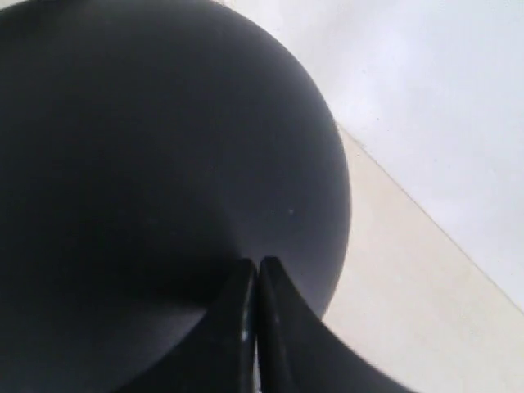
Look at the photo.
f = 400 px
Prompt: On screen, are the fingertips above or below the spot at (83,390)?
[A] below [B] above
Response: B

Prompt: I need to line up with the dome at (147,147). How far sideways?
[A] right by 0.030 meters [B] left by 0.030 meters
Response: B

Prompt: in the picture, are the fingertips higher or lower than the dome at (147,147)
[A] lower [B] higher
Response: A

